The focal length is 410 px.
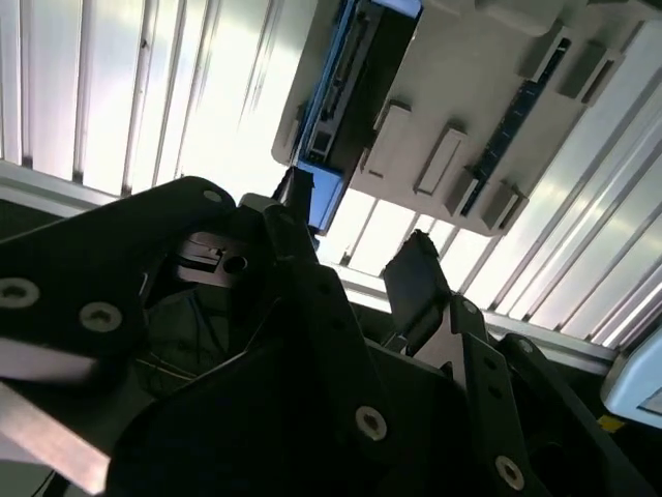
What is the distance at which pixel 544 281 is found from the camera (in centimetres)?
39.5

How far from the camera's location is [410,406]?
81mm

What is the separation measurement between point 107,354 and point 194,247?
43 mm

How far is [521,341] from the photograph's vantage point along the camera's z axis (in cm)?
11.5

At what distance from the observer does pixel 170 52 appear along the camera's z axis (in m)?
0.29

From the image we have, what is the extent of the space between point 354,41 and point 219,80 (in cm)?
18.3

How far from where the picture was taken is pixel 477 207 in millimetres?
344

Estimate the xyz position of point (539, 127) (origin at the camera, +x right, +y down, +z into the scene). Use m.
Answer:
(0.162, -0.091, 0.313)

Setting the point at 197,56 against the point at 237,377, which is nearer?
the point at 237,377

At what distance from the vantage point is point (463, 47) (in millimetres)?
283

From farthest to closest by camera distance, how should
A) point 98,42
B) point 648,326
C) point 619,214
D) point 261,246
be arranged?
point 648,326 > point 619,214 > point 98,42 > point 261,246

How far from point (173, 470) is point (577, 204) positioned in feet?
1.27

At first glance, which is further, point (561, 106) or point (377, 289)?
point (377, 289)

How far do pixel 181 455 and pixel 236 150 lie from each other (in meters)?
0.30

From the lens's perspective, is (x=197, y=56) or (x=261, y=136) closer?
(x=197, y=56)

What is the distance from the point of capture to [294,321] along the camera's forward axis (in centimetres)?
8.1

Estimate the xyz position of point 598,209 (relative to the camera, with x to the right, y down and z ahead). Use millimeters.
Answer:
(236, -32, 356)

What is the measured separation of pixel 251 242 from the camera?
0.10 meters

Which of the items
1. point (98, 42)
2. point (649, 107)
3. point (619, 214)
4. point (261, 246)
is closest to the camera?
point (261, 246)

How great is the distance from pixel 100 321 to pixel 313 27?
27.5 centimetres

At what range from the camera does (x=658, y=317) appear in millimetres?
413

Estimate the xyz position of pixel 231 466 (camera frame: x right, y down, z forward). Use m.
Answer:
(-0.014, 0.031, 0.058)
